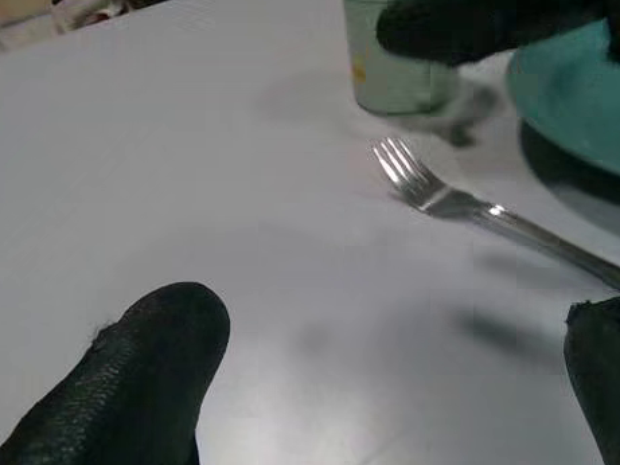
From this vantage point, how far off is the surface at [344, 254]? Round it.
=> approx. 11in
How much farther from the camera is the surface at [472, 93] than the surface at [191, 422]? Round it.
=> approx. 11in
The surface at [479, 421] from the surface at [456, 270], distance? Round it.
=> approx. 3in
